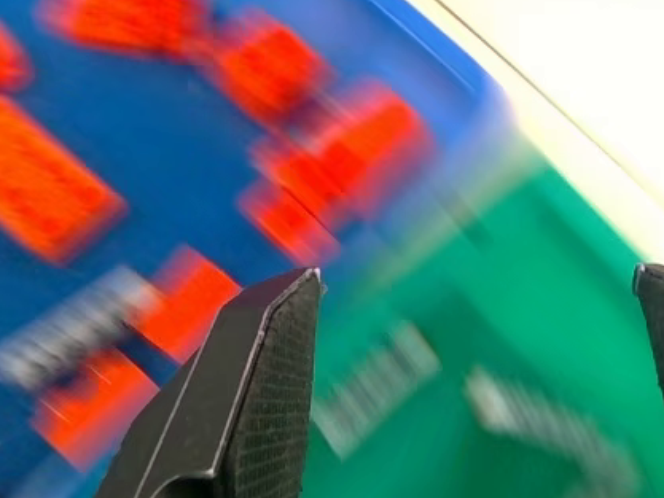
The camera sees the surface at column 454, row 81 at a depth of 10.3 in.
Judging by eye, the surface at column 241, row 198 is 9.0 in from the camera.
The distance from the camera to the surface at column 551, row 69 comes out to 11.6 in.
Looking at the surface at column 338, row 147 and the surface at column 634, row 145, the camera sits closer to the surface at column 338, row 147.
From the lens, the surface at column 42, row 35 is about 9.7 in away.
